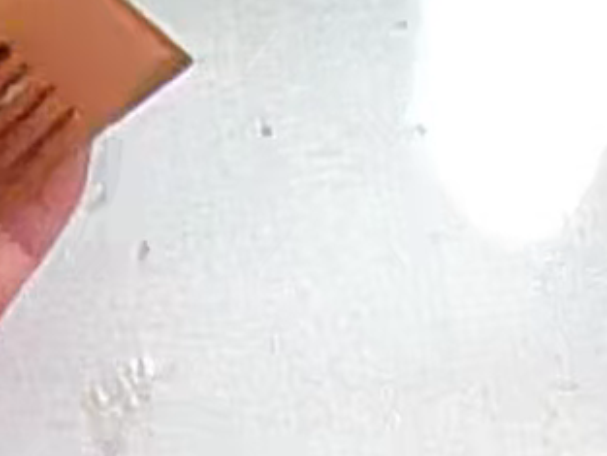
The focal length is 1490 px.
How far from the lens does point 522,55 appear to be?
1.420 feet

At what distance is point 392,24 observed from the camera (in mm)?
425

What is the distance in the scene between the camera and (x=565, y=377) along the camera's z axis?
0.43 m

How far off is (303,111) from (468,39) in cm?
5.1

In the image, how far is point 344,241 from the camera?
41.9cm

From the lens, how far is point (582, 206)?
0.44m

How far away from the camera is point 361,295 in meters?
0.42

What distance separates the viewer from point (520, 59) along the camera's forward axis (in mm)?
433

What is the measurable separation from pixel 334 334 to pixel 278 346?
1.6 centimetres

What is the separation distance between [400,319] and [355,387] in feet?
0.07

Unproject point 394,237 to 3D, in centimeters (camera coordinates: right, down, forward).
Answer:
(2.5, 0.3, 42.2)

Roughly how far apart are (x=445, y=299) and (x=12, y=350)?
0.12 metres

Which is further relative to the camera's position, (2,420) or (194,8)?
(194,8)

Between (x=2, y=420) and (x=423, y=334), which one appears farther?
(x=423, y=334)

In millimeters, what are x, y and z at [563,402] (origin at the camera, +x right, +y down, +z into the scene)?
(73, 50, 433)

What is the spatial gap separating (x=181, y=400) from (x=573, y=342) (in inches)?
4.50

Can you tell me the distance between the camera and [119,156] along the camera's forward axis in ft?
1.32

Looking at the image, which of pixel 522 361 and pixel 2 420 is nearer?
pixel 2 420

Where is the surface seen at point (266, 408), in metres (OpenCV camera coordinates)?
(-0.010, 0.049, 0.409)

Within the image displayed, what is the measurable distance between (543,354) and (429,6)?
10.3 cm

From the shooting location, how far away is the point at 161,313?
0.40 m
